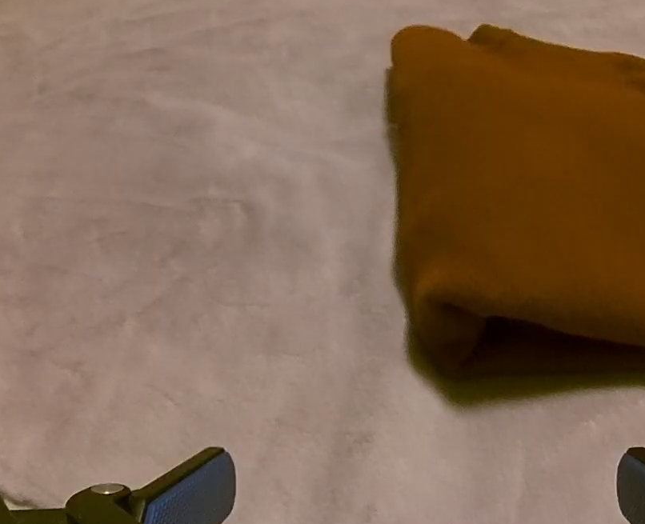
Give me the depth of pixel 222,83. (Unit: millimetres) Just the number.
436

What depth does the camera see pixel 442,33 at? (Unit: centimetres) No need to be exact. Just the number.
40

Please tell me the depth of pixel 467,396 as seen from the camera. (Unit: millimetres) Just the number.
263

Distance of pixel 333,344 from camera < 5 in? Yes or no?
no

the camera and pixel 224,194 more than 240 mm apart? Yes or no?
yes

